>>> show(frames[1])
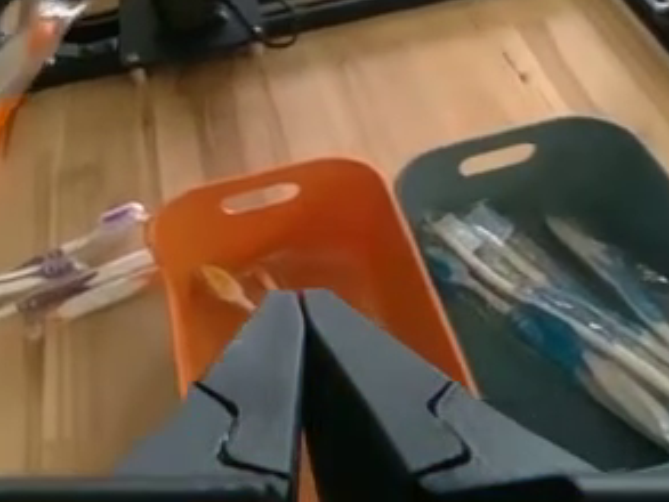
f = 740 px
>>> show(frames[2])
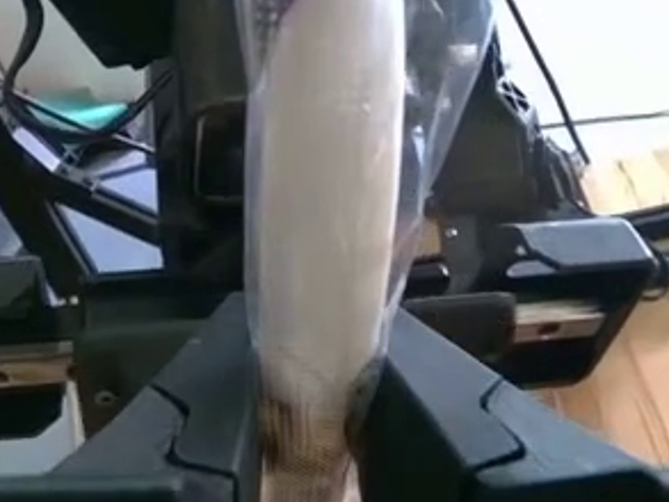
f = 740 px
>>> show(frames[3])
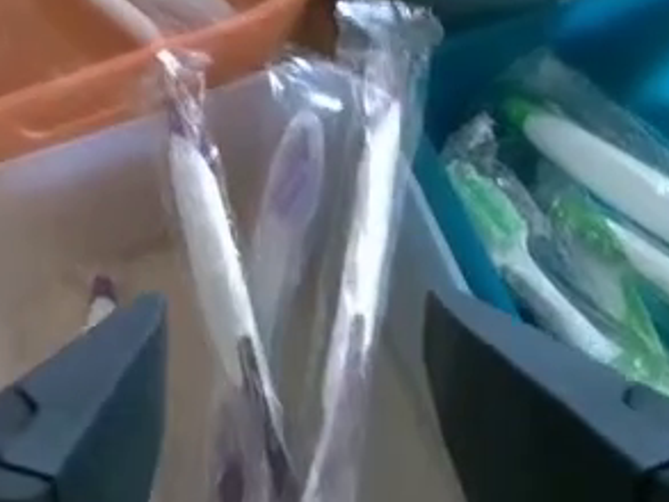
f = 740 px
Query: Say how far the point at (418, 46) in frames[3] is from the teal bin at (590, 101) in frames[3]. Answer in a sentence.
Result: The estimated distance from the teal bin at (590, 101) in frames[3] to the point at (418, 46) in frames[3] is 6.3 centimeters.
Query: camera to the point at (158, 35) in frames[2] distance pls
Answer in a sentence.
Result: The distance from the camera to the point at (158, 35) in frames[2] is 20.9 centimeters.
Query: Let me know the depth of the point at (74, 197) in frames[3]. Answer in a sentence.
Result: From where the picture was taken, the point at (74, 197) in frames[3] is about 19.0 centimeters away.
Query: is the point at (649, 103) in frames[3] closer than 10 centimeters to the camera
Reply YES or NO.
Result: NO.
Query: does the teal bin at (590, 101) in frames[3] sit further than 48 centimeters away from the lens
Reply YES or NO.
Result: NO.
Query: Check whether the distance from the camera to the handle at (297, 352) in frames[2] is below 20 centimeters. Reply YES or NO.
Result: YES.
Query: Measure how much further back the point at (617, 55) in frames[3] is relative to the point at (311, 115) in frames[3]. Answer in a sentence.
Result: Subtracting the depth of the point at (311, 115) in frames[3] from that of the point at (617, 55) in frames[3] gives 3.8 centimeters.
